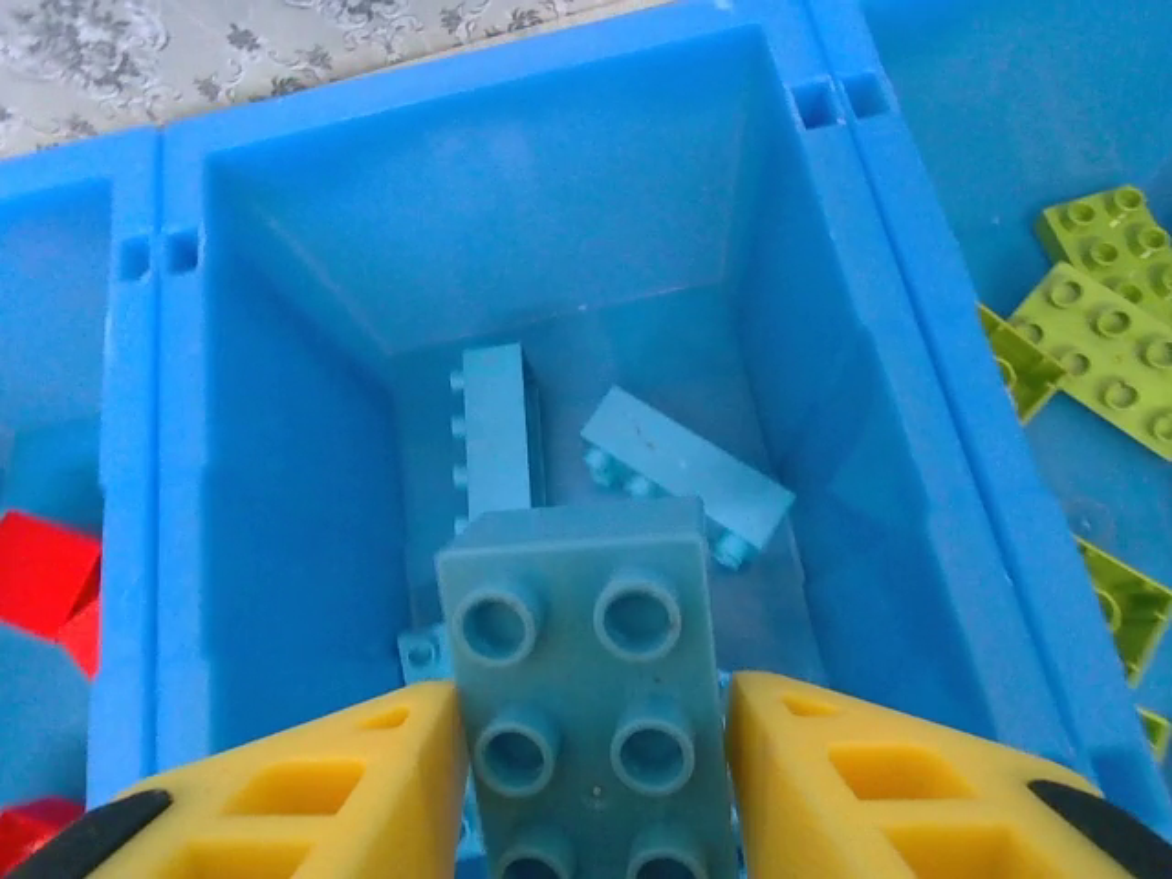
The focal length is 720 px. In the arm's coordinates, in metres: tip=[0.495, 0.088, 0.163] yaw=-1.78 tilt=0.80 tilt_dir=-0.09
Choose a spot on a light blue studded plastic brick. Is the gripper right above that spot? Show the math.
Light blue studded plastic brick: at (575, 608)
Going straight down, the gripper lands at: (596, 711)
Error right in the image ~ 0.000 m
Error up in the image ~ 0.011 m
Image right, in the arm's axes = (cos(yaw), sin(yaw)) = (cos(-1.78), sin(-1.78)) = (-0.208, -0.978)
Image up, in the arm's axes = (-sin(yaw), cos(yaw)) = (0.978, -0.208)
Move = error right * image right + error up * image up = 0.000 * (-0.208, -0.978) + 0.011 * (0.978, -0.208) = (0.011, -0.002) m
Target = tip + move = (0.495, 0.088) + (0.011, -0.002) = (0.506, 0.086) m
Distance to move = sqrt(0.011**2 + (-0.002)**2) = 0.011 m
Lined up (within 0.02 m)? 0.011 < 0.02, so yes
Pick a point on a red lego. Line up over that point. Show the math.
Red lego: at (50, 566)
Going straight down, the gripper lands at: (596, 711)
Error right in the image ~ -0.185 m
Error up in the image ~ 0.044 m
Image right, in the arm's axes = (cos(yaw), sin(yaw)) = (cos(-1.78), sin(-1.78)) = (-0.208, -0.978)
Image up, in the arm's axes = (-sin(yaw), cos(yaw)) = (0.978, -0.208)
Move = error right * image right + error up * image up = -0.185 * (-0.208, -0.978) + 0.044 * (0.978, -0.208) = (0.082, 0.172) m
Target = tip + move = (0.495, 0.088) + (0.082, 0.172) = (0.577, 0.260) m
Distance to move = sqrt(0.082**2 + 0.172**2) = 0.191 m
Lined up before moving (within 0.02 m)? 0.191 >= 0.02, so no
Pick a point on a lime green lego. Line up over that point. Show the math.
Lime green lego: at (1112, 348)
Going straight down, the gripper lands at: (596, 711)
Error right in the image ~ 0.149 m
Error up in the image ~ 0.101 m
Image right, in the arm's axes = (cos(yaw), sin(yaw)) = (cos(-1.78), sin(-1.78)) = (-0.208, -0.978)
Image up, in the arm's axes = (-sin(yaw), cos(yaw)) = (0.978, -0.208)
Move = error right * image right + error up * image up = 0.149 * (-0.208, -0.978) + 0.101 * (0.978, -0.208) = (0.068, -0.167) m
Target = tip + move = (0.495, 0.088) + (0.068, -0.167) = (0.563, -0.079) m
Distance to move = sqrt(0.068**2 + (-0.167)**2) = 0.180 m
Lined up before moving (within 0.02 m)? 0.180 >= 0.02, so no
